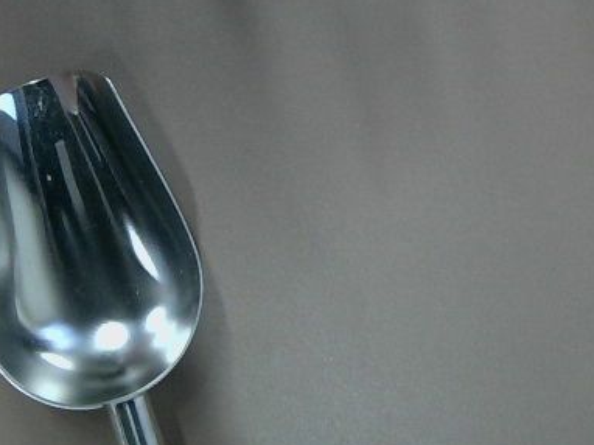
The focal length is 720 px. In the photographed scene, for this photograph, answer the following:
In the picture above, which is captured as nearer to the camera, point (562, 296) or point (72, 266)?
point (72, 266)

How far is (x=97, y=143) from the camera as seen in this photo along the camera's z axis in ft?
1.043

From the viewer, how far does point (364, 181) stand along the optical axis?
0.339 metres

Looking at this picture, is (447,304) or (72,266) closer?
(72,266)

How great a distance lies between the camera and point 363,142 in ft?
1.107

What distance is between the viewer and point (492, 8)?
33.1 cm

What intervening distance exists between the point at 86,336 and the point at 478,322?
0.183 m

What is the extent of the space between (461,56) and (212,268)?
0.503 ft

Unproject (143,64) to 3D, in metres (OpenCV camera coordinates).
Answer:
(-0.071, -0.073, 0.331)

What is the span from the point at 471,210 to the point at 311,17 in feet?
0.386

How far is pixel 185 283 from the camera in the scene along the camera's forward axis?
1.018 ft

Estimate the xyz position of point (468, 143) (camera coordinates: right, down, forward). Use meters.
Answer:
(0.081, -0.037, 0.338)

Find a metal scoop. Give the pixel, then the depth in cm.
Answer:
(80, 249), 31.5 cm

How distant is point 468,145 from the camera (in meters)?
0.338

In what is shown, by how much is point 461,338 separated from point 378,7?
6.39 inches

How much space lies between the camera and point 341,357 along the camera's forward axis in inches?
13.75

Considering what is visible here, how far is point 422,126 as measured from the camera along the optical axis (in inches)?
13.27
